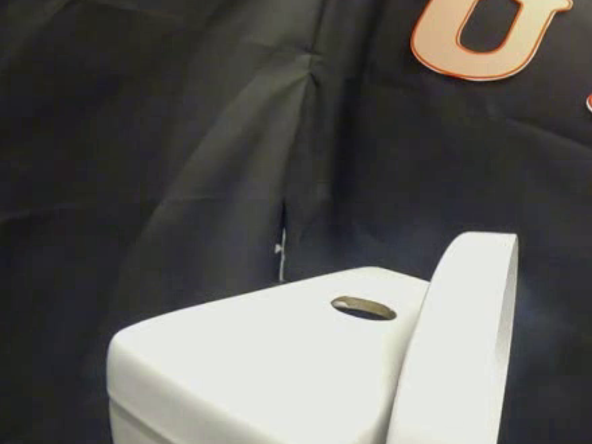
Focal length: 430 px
### The spot at pixel (292, 170) is less than 300 centimetres from camera, true? Return a boolean.
True

### What's the range from the camera to the spot at pixel (306, 183) in cm? Tell me briefly.
Maybe 122.6 centimetres.

### The spot at pixel (441, 160) — depth in cm? Tell me briefly.
It's about 106.2 centimetres away.

### Between the spot at pixel (306, 183) and the spot at pixel (151, 206), what's the distance in cm? Tell me briefly.
About 47.8 centimetres.

### Straight-line distance, the spot at pixel (292, 170) to the spot at pixel (441, 160) in cm? Tell me briefly.
roughly 39.3 centimetres

### Could you figure out which of the spot at pixel (151, 206) and the spot at pixel (287, 230) is farther away? Tell me briefly.
the spot at pixel (287, 230)

### Find the depth of the spot at pixel (522, 393). Report lengths in cm. Tell me briefly.
Roughly 93.9 centimetres.

